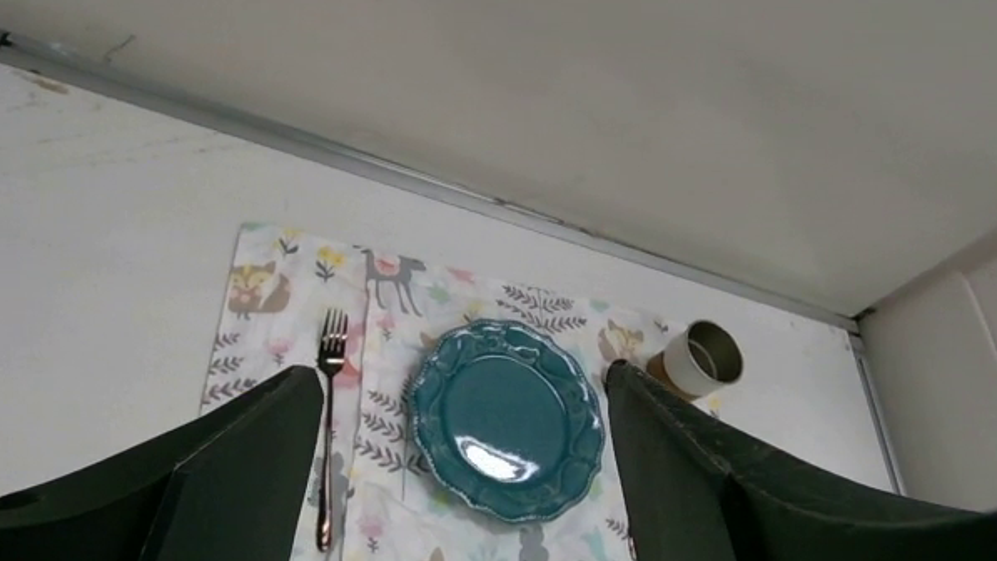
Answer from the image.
1. How much distance separates the camera from the cloth at <416, 556>?
(A) 54.5 cm (B) 109.1 cm
(A) 54.5 cm
2. Relative to where the hand is now, is the cloth at <416, 556> left or right?
(A) left (B) right
(A) left
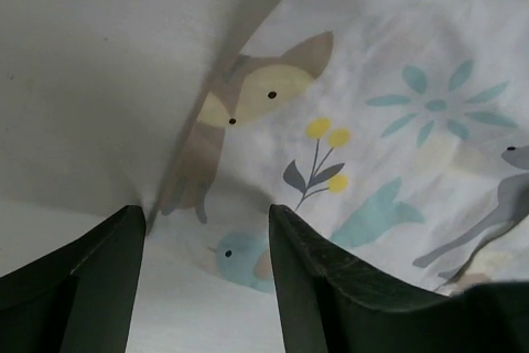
3. How much distance separates the camera from the cloth at <395, 108>?
(A) 13.7 cm (B) 19.5 cm (C) 6.8 cm (D) 9.7 cm
(A) 13.7 cm
4. Relative to where the hand is now, is the cloth at <395, 108> left or right?
(A) left (B) right
(B) right
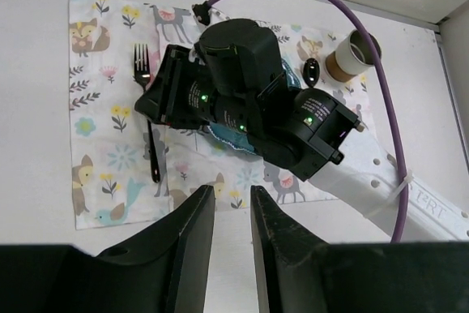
5. How much distance separates the camera from the fork?
(A) 23.7 cm (B) 48.7 cm
(B) 48.7 cm
6. Relative to where the hand is now, is the fork left or right?
(A) left (B) right
(A) left
